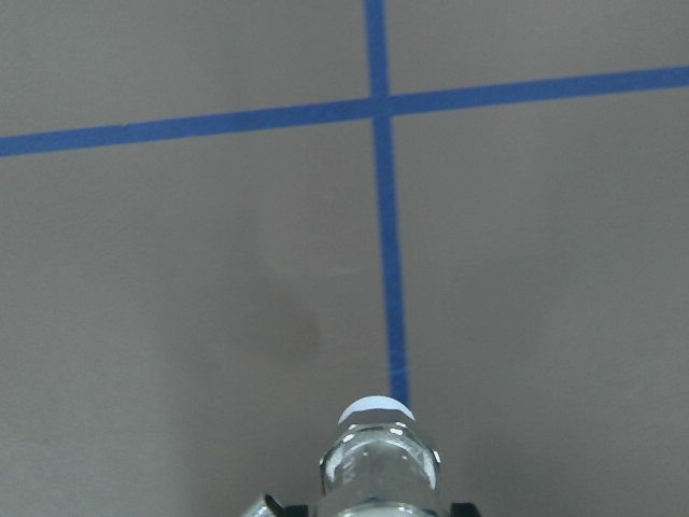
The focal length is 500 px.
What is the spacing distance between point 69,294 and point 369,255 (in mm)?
162

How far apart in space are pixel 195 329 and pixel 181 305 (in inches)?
0.58

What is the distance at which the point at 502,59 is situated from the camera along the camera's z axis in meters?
0.252

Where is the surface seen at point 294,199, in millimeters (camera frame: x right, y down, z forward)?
(-26, -32, 260)

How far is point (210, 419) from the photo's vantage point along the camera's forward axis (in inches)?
10.71

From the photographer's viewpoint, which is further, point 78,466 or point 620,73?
point 78,466

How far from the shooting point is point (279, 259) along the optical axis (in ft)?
0.864

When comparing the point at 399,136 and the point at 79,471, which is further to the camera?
the point at 79,471

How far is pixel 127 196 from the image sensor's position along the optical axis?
10.34 inches

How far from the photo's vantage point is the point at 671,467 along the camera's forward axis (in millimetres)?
269

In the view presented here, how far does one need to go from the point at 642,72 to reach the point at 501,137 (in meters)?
0.077

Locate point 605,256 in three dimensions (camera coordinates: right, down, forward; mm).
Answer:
(135, -2, 259)

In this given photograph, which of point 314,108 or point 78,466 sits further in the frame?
point 78,466

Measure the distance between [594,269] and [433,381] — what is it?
0.336 ft

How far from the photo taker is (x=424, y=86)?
0.254m

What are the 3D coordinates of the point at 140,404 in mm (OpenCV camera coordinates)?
(-111, 78, 272)

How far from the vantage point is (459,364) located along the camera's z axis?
266 millimetres

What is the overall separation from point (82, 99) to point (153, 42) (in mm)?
48

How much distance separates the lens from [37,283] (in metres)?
0.268

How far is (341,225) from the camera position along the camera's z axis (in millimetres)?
261

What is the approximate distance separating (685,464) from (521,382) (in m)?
0.101
